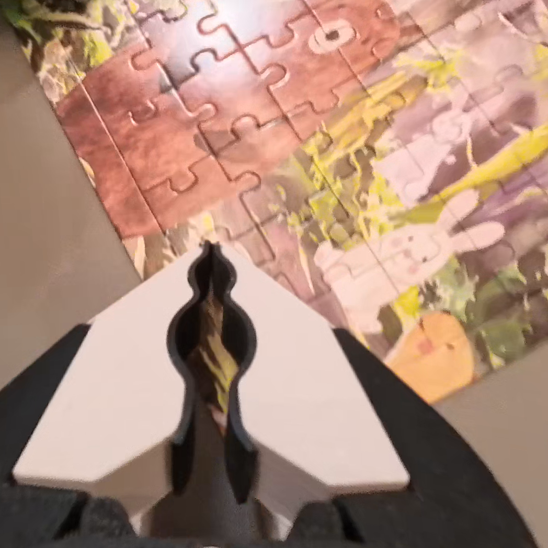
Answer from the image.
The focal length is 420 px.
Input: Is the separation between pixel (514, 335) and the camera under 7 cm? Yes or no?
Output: No.
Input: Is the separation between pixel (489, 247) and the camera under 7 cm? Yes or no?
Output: No.
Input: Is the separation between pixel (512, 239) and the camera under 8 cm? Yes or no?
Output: No.
